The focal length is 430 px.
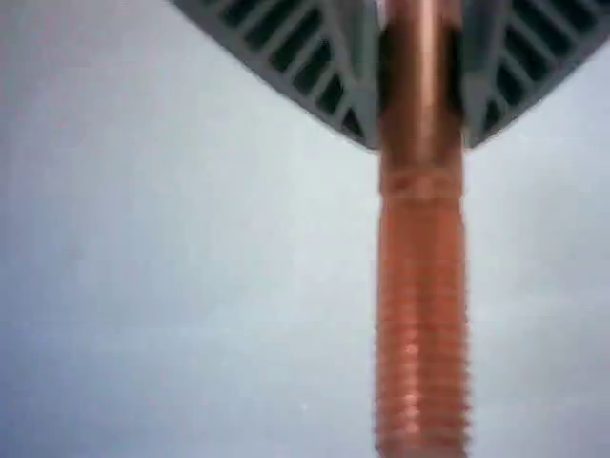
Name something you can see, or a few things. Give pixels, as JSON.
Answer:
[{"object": "copper bolt", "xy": [421, 287]}]

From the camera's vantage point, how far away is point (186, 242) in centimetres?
17.6

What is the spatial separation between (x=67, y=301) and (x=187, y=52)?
0.120m

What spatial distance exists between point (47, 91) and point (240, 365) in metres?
0.136

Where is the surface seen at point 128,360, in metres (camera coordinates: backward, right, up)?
(-0.199, -0.081, -0.060)

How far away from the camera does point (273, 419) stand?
205mm

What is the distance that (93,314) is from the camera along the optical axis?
0.192 metres

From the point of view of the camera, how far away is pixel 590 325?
6.85 inches

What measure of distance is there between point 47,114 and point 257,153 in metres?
0.083

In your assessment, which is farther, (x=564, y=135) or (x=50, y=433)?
(x=50, y=433)

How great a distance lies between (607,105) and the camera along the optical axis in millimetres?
145

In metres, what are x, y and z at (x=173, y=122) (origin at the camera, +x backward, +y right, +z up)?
(-0.161, -0.049, 0.040)

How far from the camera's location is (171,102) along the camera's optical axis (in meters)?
0.159

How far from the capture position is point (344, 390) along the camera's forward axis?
0.195 metres

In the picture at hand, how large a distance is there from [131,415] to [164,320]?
0.195 feet

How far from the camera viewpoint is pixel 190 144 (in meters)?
0.163

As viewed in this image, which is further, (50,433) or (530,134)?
(50,433)
